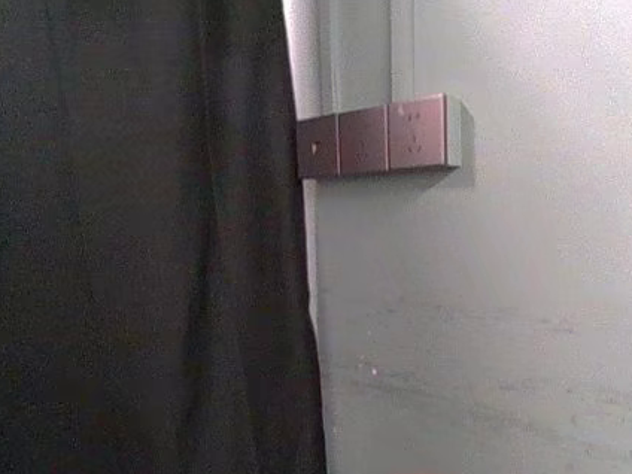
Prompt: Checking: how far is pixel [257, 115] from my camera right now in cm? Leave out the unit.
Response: 88.1

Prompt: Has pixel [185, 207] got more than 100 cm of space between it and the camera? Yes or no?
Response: No

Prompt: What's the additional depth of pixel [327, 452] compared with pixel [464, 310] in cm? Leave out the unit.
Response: 19.2

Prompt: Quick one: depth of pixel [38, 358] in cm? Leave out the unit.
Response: 76.6

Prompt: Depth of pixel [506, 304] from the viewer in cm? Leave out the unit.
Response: 71.3

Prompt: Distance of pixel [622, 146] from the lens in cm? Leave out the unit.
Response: 60.9

